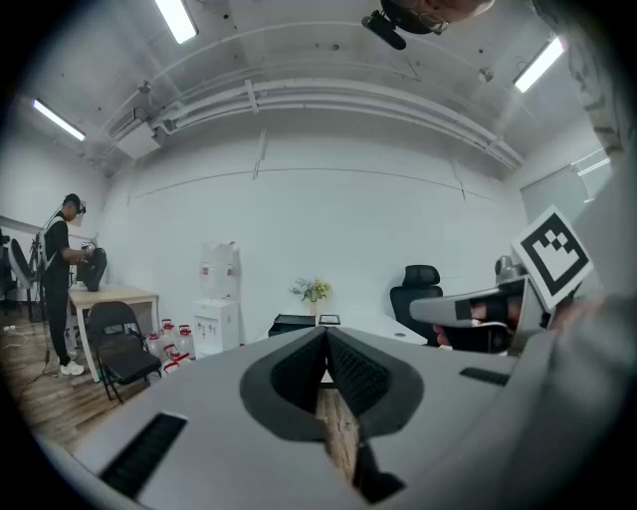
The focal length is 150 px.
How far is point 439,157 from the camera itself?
145.1 centimetres

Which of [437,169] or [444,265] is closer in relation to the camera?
[444,265]

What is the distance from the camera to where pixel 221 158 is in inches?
56.75

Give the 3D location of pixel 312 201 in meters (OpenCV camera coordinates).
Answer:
(-0.081, -0.484, 1.362)

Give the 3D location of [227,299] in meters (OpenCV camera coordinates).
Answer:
(-0.800, 0.396, 1.138)

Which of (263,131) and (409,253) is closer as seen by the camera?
(409,253)

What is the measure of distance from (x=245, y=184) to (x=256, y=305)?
3.970ft

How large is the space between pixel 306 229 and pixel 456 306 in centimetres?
127.8

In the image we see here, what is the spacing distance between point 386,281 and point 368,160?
1.257 metres

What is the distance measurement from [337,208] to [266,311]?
113.7cm

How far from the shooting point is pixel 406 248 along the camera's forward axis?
1.309 meters

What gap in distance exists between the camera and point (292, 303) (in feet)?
4.107

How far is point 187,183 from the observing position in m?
1.410

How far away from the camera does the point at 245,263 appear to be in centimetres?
129.5

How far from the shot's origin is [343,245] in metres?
1.313

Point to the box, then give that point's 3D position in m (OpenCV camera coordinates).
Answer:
[292,324], at (-0.165, 0.409, 0.809)

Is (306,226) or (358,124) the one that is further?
(358,124)

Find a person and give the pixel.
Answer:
(62,279)

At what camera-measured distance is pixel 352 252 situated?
1305 mm
